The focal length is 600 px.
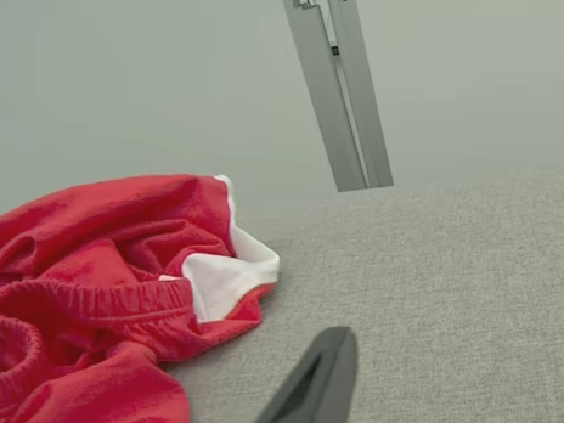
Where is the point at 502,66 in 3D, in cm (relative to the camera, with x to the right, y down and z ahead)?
(25.2, -17.1, 68.4)

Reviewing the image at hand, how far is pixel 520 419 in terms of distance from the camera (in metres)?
0.211

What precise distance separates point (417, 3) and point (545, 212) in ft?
1.329

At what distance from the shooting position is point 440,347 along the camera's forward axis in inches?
10.34

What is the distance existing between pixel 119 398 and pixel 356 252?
16.2 cm

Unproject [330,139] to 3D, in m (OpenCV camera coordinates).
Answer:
(0.062, -0.090, 0.788)

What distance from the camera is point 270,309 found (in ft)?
1.088

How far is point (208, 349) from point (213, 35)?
0.540 meters

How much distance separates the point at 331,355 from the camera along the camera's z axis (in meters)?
0.098

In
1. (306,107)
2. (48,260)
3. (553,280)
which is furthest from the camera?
(306,107)

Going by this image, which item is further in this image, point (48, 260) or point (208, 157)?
point (208, 157)

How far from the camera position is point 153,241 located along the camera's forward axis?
0.346 metres

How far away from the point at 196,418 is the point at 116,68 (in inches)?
24.80

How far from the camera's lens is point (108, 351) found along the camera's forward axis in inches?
12.11

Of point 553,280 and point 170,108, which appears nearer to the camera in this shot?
point 553,280

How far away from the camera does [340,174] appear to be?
80.5 centimetres

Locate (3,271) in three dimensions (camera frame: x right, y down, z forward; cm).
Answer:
(-13.1, 3.1, 33.6)

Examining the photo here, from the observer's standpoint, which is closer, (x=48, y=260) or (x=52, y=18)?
(x=48, y=260)

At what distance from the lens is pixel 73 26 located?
2.683ft

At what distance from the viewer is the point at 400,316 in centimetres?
29.1

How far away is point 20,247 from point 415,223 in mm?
214

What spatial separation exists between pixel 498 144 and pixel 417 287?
1.551 feet

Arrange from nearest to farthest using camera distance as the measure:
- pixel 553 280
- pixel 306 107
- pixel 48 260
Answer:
pixel 553 280, pixel 48 260, pixel 306 107
